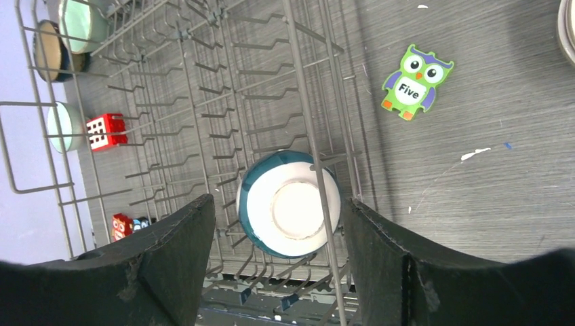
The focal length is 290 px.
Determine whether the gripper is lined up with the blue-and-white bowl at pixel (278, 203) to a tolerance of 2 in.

No

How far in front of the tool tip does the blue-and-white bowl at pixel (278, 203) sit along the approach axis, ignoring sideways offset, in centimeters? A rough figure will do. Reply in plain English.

Looking down the gripper's axis, the fingertips are behind the blue-and-white bowl at pixel (278, 203) by 6 cm.

